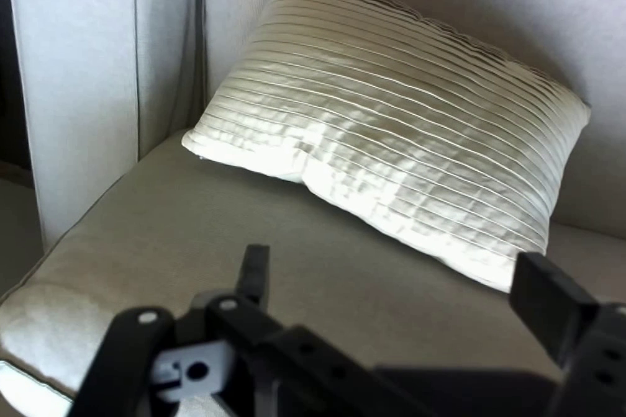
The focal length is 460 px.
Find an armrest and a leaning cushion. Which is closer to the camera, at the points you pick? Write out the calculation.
Armrest: pixel (75, 94), depth ≈ 67.1 cm
Leaning cushion: pixel (392, 136), depth ≈ 44.3 cm
Compare the depths: 44.3 < 67.1
Closer to the camera: leaning cushion
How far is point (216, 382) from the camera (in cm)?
11.6
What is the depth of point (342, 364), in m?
0.09
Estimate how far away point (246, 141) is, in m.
0.50
